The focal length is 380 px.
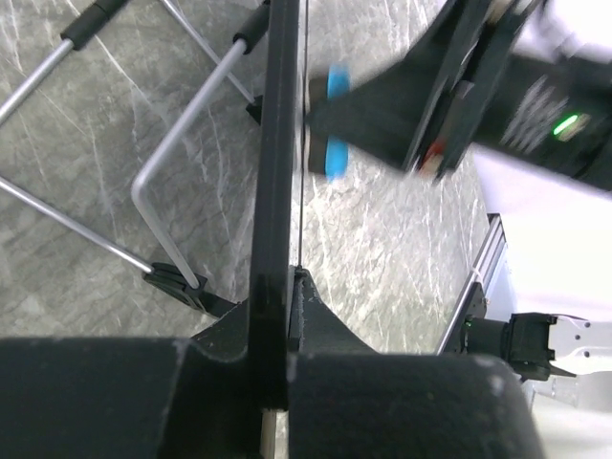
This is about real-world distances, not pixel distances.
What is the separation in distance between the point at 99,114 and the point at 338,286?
25.4 centimetres

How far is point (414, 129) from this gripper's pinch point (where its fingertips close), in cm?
11.5

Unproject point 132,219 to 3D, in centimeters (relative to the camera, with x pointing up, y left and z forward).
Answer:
(0.8, 10.5, 22.8)

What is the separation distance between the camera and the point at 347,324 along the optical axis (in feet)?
1.266

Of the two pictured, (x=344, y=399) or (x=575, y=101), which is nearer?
(x=344, y=399)

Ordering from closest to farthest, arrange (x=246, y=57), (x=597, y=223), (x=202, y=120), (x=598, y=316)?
(x=202, y=120) → (x=246, y=57) → (x=597, y=223) → (x=598, y=316)

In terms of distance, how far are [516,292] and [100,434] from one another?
3.219 ft

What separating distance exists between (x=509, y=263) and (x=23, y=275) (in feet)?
2.827

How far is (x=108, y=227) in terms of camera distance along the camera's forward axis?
21.8cm

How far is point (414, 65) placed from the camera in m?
0.198

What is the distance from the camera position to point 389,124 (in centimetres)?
21.5

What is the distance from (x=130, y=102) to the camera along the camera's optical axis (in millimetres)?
227

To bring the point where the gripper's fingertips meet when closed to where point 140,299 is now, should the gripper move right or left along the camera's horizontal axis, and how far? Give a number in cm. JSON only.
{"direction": "left", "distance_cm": 9.6}

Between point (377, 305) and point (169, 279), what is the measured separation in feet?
0.859

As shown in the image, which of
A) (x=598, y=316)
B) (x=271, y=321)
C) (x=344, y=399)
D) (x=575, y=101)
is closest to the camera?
(x=344, y=399)

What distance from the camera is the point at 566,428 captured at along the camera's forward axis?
95.8 cm

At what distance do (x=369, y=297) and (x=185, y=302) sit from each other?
22.8 cm

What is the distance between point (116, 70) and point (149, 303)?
0.469ft

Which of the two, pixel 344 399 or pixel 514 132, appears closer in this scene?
pixel 344 399

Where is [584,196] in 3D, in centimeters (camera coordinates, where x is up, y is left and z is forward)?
(6.3, -49.6, 65.6)

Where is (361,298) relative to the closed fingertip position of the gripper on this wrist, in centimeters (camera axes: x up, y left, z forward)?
(-5.5, -6.8, 25.6)

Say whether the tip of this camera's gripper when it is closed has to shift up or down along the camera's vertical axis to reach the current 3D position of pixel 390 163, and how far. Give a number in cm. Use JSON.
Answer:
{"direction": "up", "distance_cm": 5.7}

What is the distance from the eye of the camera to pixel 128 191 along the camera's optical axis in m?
0.226

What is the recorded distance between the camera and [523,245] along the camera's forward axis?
785 mm

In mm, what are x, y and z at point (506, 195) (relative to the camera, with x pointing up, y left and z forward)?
(72, -397, 732)

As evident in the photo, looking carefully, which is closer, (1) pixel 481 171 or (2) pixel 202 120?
(2) pixel 202 120

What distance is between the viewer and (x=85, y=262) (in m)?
0.208
